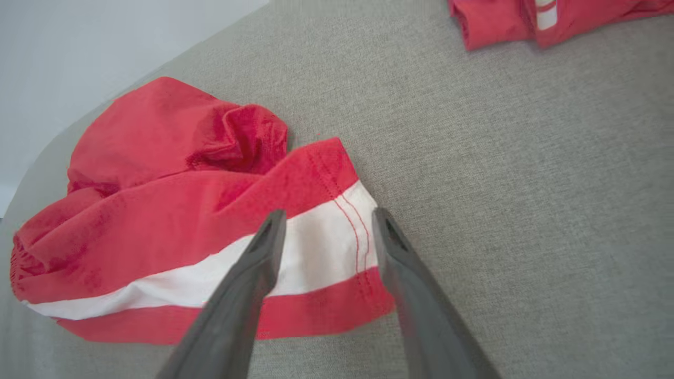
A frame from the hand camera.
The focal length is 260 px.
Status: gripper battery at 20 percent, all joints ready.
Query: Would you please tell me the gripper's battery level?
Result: The gripper's battery is at 20 percent.
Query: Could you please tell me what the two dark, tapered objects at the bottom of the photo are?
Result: The gripper's fingers.
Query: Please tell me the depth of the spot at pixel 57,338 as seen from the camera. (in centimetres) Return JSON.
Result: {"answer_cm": 23.9}
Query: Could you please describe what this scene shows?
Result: A crumpled red fabric item with a broad white stripe lies on a grey, textured surface, with two dark gripper fingers in front of it. Part of another red and white fabric item is visible at the top right. A pale, plain area fills the top left corner.
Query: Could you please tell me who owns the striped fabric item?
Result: Sorry, the photo can't show that.
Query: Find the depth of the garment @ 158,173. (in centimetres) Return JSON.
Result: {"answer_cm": 16.9}
